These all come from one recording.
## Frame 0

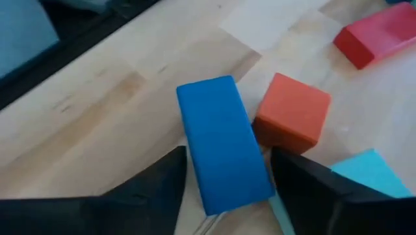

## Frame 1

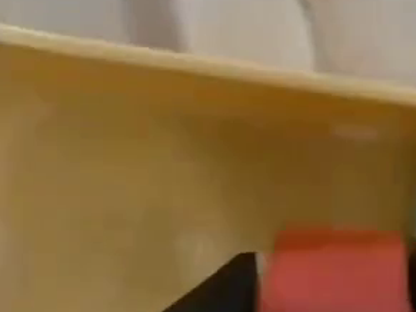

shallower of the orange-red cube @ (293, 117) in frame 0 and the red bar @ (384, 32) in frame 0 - The orange-red cube
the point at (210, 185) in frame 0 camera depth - 8.2 cm
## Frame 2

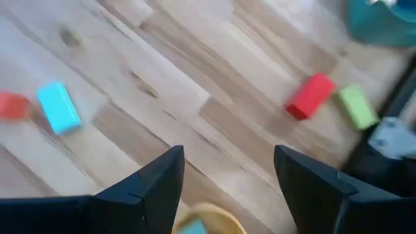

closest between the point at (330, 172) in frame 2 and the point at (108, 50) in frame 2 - The point at (330, 172) in frame 2
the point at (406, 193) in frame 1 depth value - 14.0 cm
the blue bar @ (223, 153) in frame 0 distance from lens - 8.7 cm
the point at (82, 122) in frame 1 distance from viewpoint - 14.1 cm
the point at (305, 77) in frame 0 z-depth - 13.9 cm
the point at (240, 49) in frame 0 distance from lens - 14.7 cm
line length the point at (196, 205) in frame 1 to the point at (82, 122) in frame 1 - 4.0 cm
